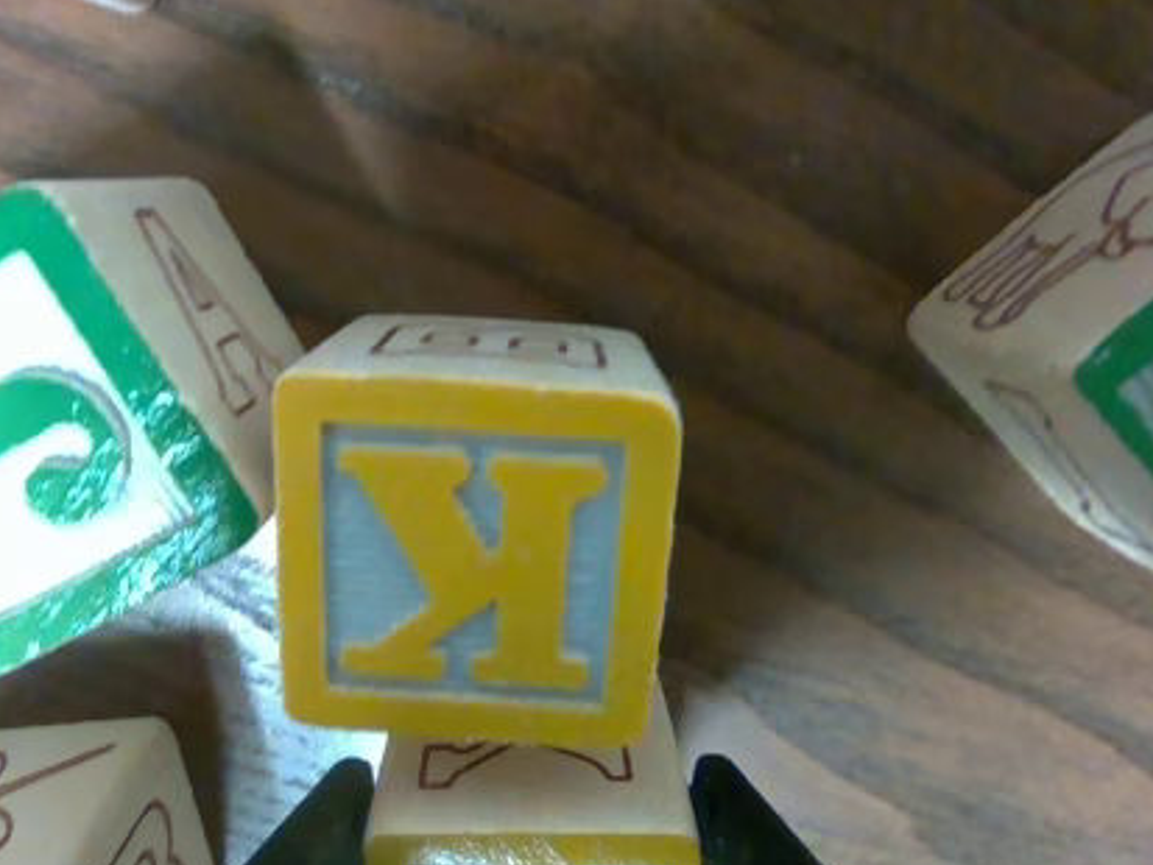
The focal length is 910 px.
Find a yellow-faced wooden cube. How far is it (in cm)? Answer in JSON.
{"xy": [473, 433], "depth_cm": 6.6}
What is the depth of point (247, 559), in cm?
10.4
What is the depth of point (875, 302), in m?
0.09
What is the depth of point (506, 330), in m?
0.09
